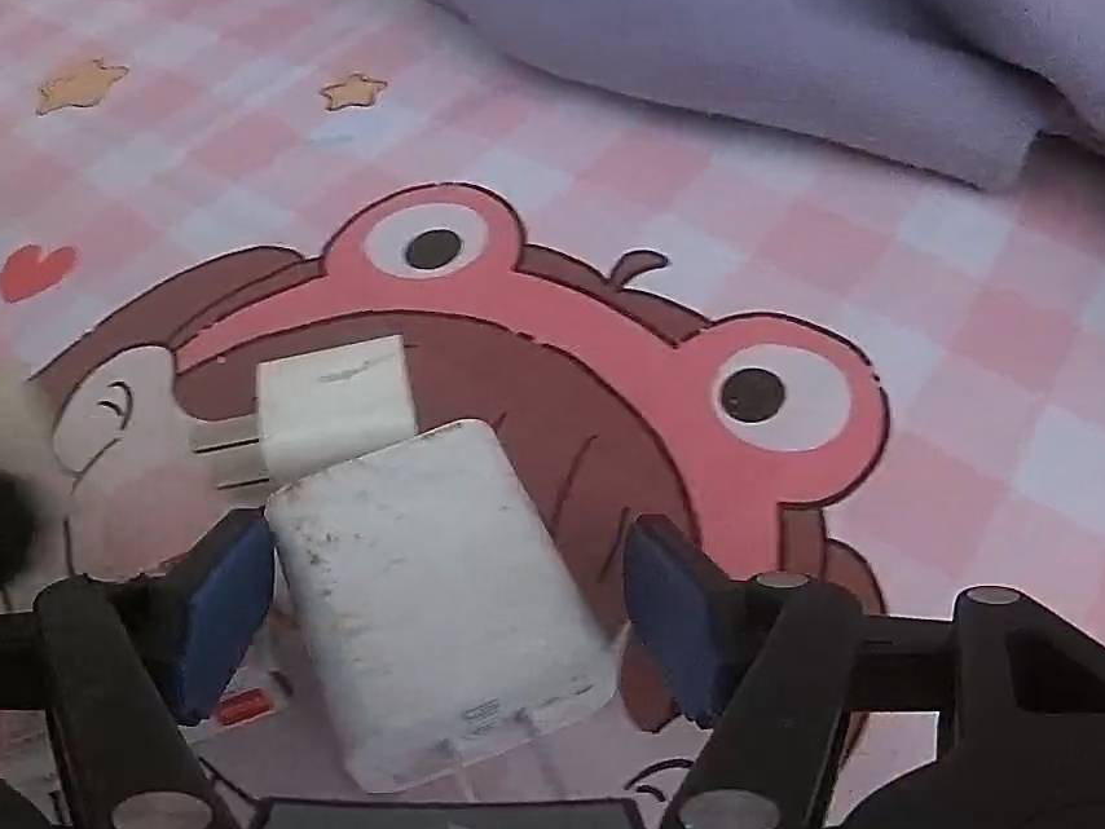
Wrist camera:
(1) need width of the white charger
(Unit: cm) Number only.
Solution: 4
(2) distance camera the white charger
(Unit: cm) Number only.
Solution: 14
